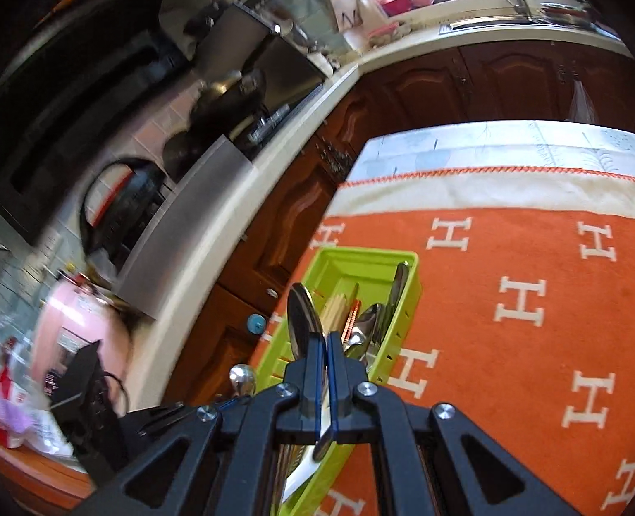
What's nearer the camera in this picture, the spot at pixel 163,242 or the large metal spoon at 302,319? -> large metal spoon at 302,319
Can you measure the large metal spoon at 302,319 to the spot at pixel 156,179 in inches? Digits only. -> 20.6
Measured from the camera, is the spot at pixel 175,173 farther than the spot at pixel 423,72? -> yes
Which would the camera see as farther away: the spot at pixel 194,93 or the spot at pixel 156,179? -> spot at pixel 194,93
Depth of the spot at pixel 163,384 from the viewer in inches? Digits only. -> 11.7
